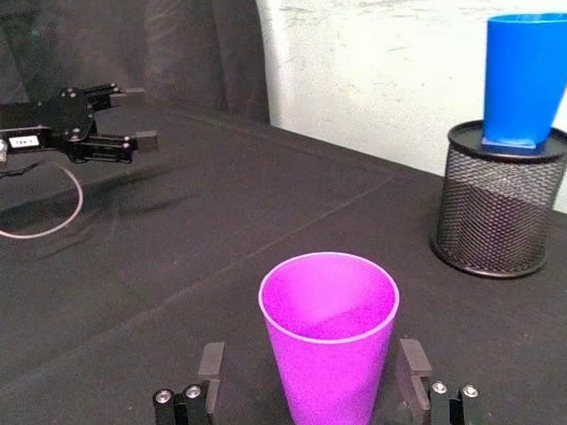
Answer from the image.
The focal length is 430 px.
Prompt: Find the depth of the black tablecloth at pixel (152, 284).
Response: The black tablecloth at pixel (152, 284) sits about 34.0 cm away.

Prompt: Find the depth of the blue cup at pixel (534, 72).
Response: The blue cup at pixel (534, 72) sits about 27.3 cm away.

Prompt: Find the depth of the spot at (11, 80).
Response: The spot at (11, 80) sits about 71.0 cm away.

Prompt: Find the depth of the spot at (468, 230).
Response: The spot at (468, 230) sits about 31.6 cm away.

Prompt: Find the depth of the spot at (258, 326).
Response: The spot at (258, 326) sits about 29.0 cm away.

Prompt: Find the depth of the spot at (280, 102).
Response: The spot at (280, 102) sits about 110.7 cm away.

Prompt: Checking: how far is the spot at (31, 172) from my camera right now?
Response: The depth is 57.2 cm.

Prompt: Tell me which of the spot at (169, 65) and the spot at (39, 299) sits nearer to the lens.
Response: The spot at (39, 299) is closest.

